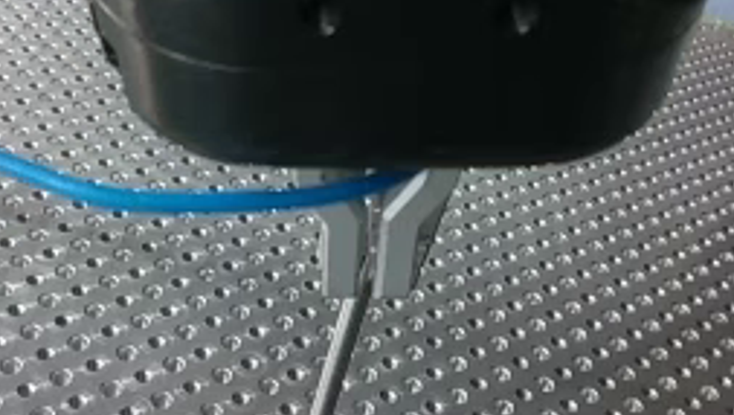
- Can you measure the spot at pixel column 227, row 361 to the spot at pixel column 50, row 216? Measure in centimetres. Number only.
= 12.3
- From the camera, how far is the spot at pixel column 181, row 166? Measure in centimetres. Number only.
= 47.0
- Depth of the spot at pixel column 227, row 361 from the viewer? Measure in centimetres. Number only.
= 36.5
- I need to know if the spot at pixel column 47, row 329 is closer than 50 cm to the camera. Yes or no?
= yes
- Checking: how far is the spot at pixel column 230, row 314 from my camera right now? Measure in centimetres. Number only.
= 38.8
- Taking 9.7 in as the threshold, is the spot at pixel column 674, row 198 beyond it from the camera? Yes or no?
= yes
